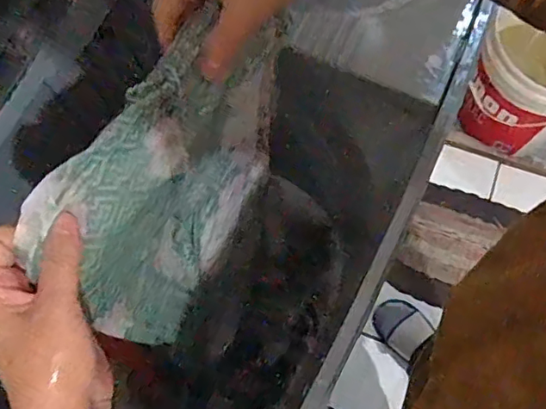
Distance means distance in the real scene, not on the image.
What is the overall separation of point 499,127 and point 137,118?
1170mm

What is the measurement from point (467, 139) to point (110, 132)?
120.9cm

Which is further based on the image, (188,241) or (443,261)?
(443,261)

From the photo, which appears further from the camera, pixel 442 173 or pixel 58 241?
pixel 442 173

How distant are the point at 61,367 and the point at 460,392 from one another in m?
0.201

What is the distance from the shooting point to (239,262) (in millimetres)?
565

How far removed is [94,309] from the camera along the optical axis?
0.318 m

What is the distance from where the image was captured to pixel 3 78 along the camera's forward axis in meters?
0.405

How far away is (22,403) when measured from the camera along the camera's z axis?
26.1 cm

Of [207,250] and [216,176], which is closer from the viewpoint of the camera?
[216,176]

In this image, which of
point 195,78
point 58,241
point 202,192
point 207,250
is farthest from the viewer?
point 207,250

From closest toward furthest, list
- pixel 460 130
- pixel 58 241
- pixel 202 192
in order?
pixel 58 241 → pixel 202 192 → pixel 460 130

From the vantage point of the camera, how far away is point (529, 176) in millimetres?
1261

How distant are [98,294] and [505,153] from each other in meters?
1.241

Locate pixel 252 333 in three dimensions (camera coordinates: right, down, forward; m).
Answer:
(-0.022, 0.137, 0.577)

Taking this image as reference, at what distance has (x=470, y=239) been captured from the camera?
1.235 metres

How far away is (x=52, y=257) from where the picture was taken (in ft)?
0.919

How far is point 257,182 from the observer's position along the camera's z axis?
0.525m

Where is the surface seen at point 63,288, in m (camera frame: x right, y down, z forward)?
(-0.105, 0.042, 0.273)

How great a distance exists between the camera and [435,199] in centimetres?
127.4

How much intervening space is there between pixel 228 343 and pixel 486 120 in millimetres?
970

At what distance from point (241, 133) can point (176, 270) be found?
0.430ft

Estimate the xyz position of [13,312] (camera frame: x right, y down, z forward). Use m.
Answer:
(-0.132, 0.055, 0.276)
